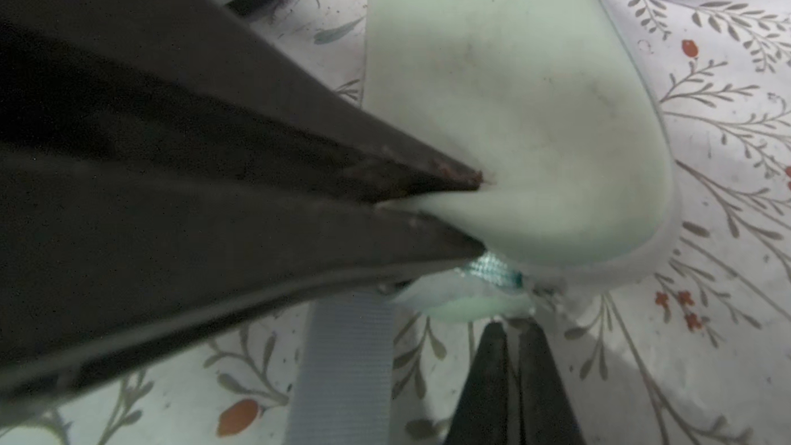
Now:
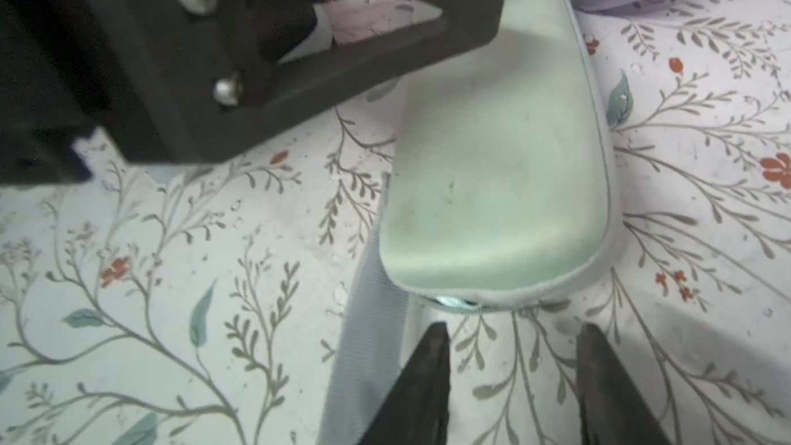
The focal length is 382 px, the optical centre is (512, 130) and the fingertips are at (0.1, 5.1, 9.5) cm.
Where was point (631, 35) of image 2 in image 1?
[639, 9]
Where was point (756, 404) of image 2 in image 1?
out of view
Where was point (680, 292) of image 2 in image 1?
[686, 319]
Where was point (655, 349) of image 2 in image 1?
[651, 390]
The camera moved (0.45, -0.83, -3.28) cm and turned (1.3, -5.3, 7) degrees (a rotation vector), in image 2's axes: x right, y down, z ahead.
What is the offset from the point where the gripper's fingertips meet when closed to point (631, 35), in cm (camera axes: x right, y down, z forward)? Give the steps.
Same point in image 1: (639, 9)
Lens distortion: small
Corrected for the turn = (639, 9) rotated by (-1.3, 5.3, -7) degrees = (663, -3)
Disparity in y = -3 − 35 = -38 px
Pixels from centre = -3 − 130 = -133 px
Depth = (focal length × move down − pixels from centre × move ahead) / disparity = (382 × (-0.83) − (-133) × (-3.28)) / (-38) = (-317.06 − 436.24) / (-38) = -753.3 / (-38) = 19.8 cm
Right of the camera ≈ 6.2 cm
Down from the camera ≈ -4.6 cm
Offset = (right, down, depth) − fingertips = (6.2, -4.6, 19.8) − (0.1, 5.1, 9.5) = (6.1, -9.7, 10.3) cm
If I closed now, would that point be between the fingertips? no
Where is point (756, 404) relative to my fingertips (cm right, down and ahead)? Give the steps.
Same point in image 1: out of view, so can't triangulate
Depth by eye ≈ 10.9 cm
Right of the camera ≈ 7.0 cm
Down from the camera ≈ 7.3 cm
Offset = (right, down, depth) − fingertips = (7.0, 7.3, 10.9) − (0.1, 5.1, 9.5) = (6.9, 2.2, 1.4) cm
If I closed now, would that point be between the fingertips? no
